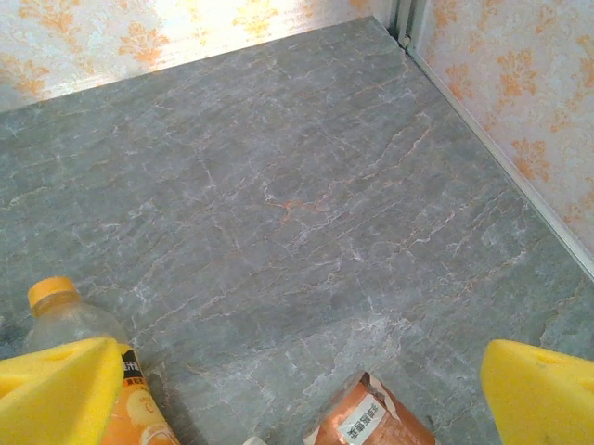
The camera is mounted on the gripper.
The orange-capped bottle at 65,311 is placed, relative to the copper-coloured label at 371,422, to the left in this shot.
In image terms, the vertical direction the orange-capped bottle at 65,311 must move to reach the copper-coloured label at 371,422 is down.
